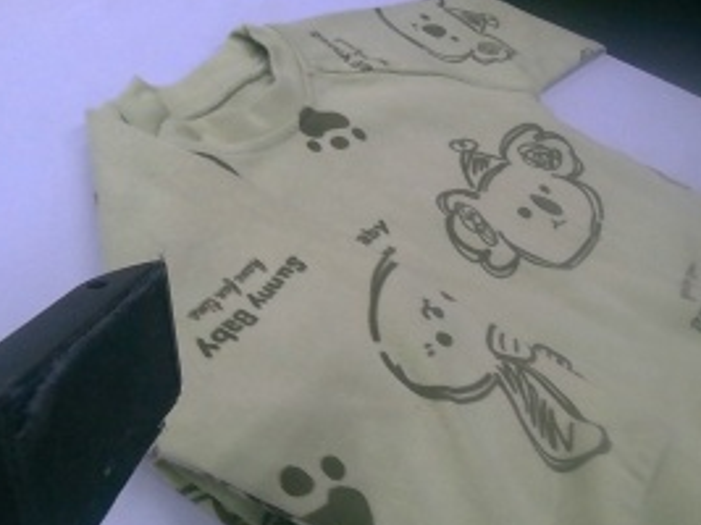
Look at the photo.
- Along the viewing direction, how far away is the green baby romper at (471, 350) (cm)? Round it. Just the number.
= 19
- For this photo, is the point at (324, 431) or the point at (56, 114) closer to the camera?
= point at (324, 431)
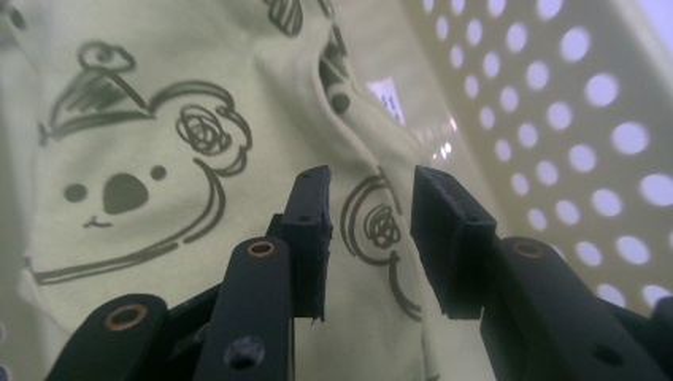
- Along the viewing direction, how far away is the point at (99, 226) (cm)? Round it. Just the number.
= 10
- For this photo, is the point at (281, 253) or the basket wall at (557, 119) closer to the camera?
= point at (281, 253)
